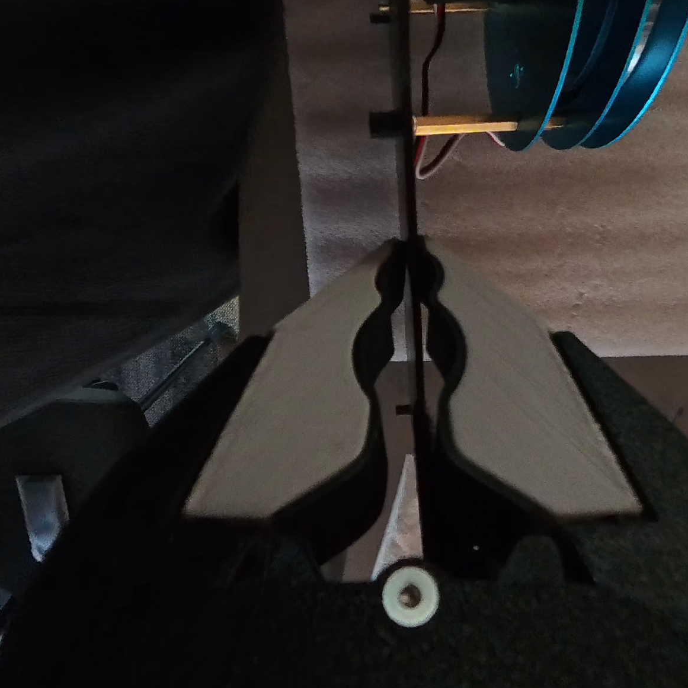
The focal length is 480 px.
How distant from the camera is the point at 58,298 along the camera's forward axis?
192mm

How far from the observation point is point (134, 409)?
1141mm

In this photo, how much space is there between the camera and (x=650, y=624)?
4.8cm

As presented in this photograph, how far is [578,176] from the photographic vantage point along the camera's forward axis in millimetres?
217

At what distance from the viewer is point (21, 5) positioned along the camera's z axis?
131 millimetres

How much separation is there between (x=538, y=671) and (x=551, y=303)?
0.223 meters

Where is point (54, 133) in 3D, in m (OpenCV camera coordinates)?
(-0.085, -0.065, 0.153)

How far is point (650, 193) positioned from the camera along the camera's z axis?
0.697 feet

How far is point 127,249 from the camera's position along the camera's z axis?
0.207 m

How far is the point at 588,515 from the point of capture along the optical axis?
0.062m

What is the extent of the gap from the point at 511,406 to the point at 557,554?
25 millimetres

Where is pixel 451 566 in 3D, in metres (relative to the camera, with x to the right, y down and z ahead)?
(0.036, 0.070, 0.158)

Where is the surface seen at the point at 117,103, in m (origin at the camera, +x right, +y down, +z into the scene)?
(-0.074, -0.082, 0.166)

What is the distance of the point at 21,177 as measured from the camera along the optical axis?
0.499 ft
